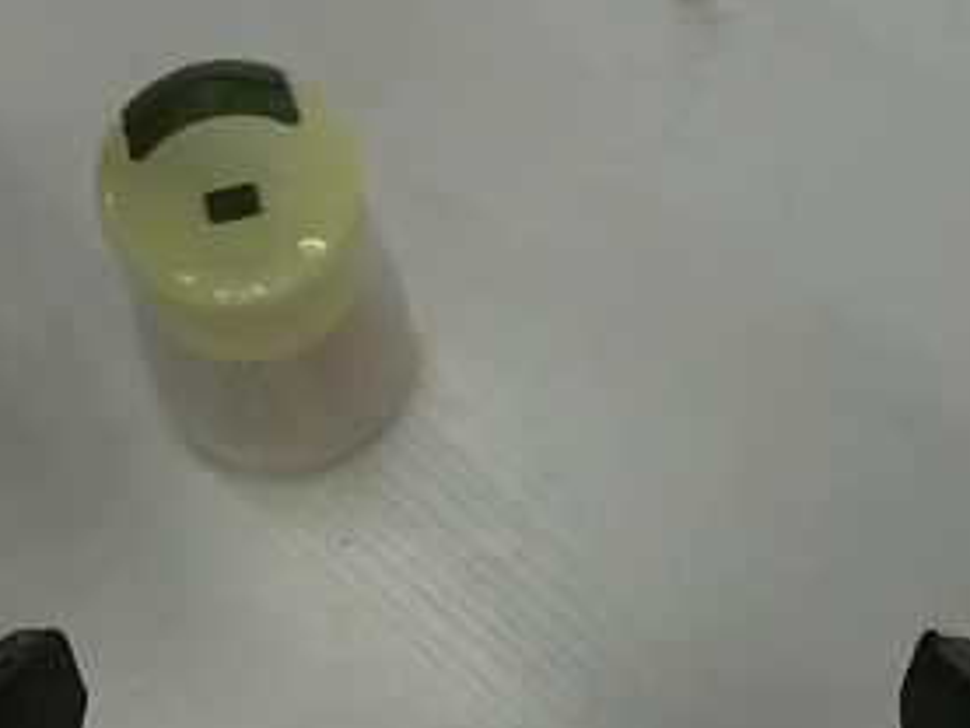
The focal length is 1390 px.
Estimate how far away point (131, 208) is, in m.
0.235
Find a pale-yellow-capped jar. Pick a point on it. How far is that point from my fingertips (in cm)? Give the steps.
Where the fingertips would meet: at (482, 661), depth ≈ 14.9 cm
Pale-yellow-capped jar: at (271, 313), depth ≈ 23.7 cm
Ahead = object depth − fingertip depth = 23.7 − 14.9 = 8.8 cm
Right of the fingertips ≈ -3.6 cm
Down from the fingertips ≈ -4.7 cm
Distance = √(ahead² + right² + down²) = √(8.8² + (-3.6)² + (-4.7)²) = 10.6 cm
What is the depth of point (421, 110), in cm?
35.7
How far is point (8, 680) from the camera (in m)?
0.130
